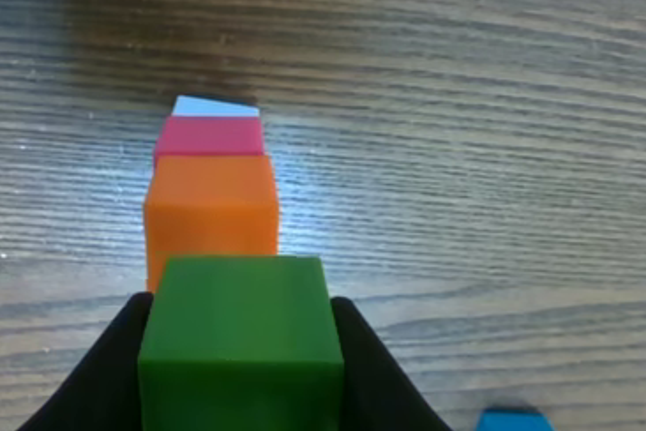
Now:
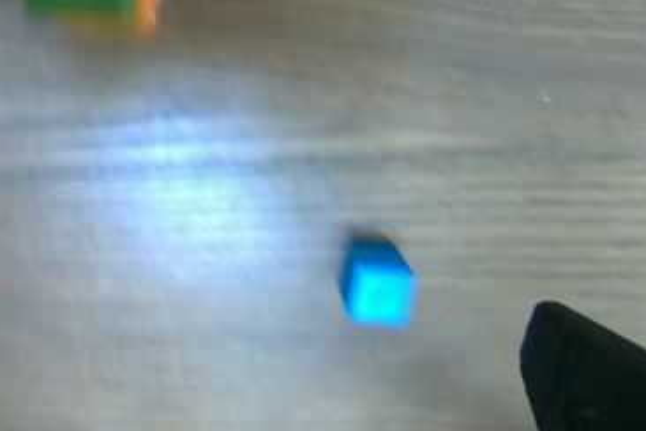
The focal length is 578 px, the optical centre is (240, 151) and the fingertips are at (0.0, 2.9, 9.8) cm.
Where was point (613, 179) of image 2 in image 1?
out of view
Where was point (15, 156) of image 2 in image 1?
[72, 337]
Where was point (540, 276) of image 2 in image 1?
out of view
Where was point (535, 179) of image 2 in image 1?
out of view
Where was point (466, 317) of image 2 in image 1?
out of view
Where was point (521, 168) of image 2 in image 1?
out of view
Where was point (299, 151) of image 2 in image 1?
[425, 313]
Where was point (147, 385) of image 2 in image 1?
out of view
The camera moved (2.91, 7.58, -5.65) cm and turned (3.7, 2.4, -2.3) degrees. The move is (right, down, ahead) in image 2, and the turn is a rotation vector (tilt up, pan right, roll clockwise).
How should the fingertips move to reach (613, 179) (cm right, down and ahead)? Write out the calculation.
Match in image 1: out of view, so can't triangulate
Depth ≈ 27.3 cm
Right of the camera ≈ 17.8 cm
Down from the camera ≈ 1.3 cm
Offset = (right, down, depth) − fingertips = (17.8, 1.3, 27.3) − (0.0, 2.9, 9.8) = (17.8, -1.6, 17.5) cm
Between the fingers? no
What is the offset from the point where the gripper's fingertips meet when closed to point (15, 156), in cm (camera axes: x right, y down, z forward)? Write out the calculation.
Match in image 1: (72, 337)
Lens distortion: small
Without the rotation = (72, 337) rotated by (-3.7, -2.4, 2.3) degrees = (33, 374)
Parallax in y = 374 − 156 = 218 px
Pixels from centre = 374 − 151 = 223 px
Depth = (focal length × move down − pixels from centre × move ahead) ÷ parallax = (578 × 7.58 − 223 × (-5.65)) ÷ 218 = (4381.24 − (-1259.95)) ÷ 218 = 5641.19 ÷ 218 = 25.9 cm
Right of the camera = (x − centre x) × depth ÷ focal length = (15 − 240) × 25.9 ÷ 578 = -10.1 cm
Down from the camera = (y − centre y) × depth ÷ focal length = (156 − 151) × 25.9 ÷ 578 = 0.2 cm
Offset = (right, down, depth) − fingertips = (-10.1, 0.2, 25.9) − (0.0, 2.9, 9.8) = (-10.1, -2.7, 16.1) cm
Between the fingers? no
